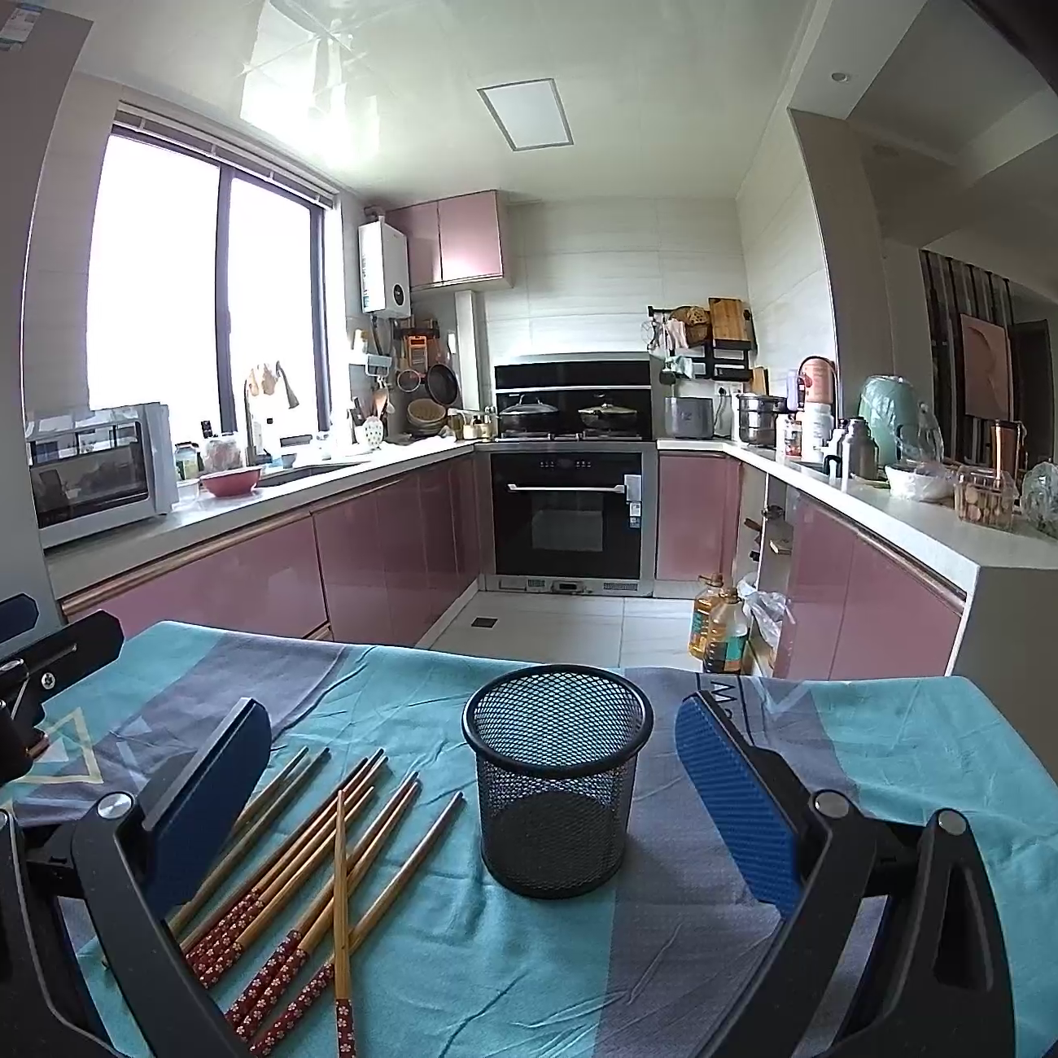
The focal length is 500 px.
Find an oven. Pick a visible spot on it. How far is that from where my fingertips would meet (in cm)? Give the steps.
Where the fingertips would meet: at (474, 702), depth ≈ 12.9 cm
Oven: at (573, 509), depth ≈ 235.7 cm
Forward = object depth − fingertip depth = 235.7 − 12.9 = 222.8 cm
Right of the fingertips ≈ 49.1 cm
Down from the fingertips ≈ -30.0 cm
Total distance = √(forward² + right² + down²) = √(222.8² + 49.1² + (-30.0)²) = 230.1 cm
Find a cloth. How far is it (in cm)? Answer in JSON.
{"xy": [631, 968], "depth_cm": 15.9}
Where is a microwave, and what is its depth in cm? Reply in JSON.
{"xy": [102, 468], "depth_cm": 77.1}
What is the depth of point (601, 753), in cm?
22.7
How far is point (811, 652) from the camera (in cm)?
97.6
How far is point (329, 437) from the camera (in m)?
2.283
